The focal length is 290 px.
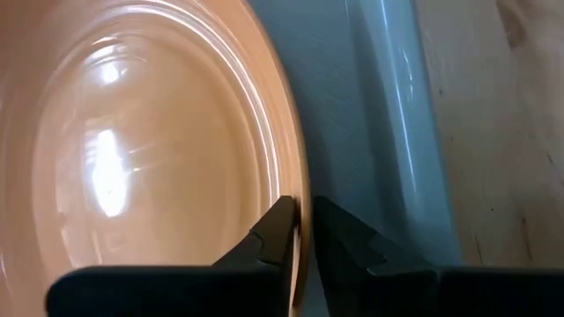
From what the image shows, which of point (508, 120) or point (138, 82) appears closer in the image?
point (508, 120)

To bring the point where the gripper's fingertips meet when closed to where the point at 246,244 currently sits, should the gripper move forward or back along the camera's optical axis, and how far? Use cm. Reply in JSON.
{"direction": "back", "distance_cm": 4.1}

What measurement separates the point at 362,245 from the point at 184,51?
118 mm

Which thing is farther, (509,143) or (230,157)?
(230,157)

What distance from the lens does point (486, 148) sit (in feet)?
0.269

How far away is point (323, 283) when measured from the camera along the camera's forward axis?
0.088 metres

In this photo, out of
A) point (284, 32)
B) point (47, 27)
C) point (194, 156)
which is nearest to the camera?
point (284, 32)

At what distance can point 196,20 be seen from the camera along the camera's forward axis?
12.7 cm

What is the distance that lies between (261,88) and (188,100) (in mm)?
40

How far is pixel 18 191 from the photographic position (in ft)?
0.561

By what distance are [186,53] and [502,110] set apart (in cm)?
12.6

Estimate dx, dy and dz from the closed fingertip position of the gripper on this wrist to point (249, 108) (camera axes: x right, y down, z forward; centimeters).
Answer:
(-2.5, -4.1, 1.1)

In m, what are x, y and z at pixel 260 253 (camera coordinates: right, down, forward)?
(-0.005, 0.021, 0.064)

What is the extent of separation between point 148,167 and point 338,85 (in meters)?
0.099

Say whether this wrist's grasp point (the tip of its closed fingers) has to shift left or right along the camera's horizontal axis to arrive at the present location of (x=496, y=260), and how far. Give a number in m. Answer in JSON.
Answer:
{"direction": "right", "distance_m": 0.051}

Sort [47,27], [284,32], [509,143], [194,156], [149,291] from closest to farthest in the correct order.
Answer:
[149,291], [509,143], [284,32], [194,156], [47,27]

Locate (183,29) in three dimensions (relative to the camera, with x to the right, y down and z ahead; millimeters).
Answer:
(-47, -62, 133)

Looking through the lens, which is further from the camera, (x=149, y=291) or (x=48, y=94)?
(x=48, y=94)

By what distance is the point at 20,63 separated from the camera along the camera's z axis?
6.31 inches

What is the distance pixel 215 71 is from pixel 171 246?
0.084 meters

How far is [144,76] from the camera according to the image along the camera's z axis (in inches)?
5.56

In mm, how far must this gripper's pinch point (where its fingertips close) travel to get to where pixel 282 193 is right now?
13

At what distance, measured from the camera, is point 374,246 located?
0.067 metres

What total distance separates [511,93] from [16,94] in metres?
0.236

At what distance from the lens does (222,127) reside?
128mm

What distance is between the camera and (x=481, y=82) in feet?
0.268

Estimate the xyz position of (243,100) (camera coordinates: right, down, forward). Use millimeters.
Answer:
(-17, -26, 123)
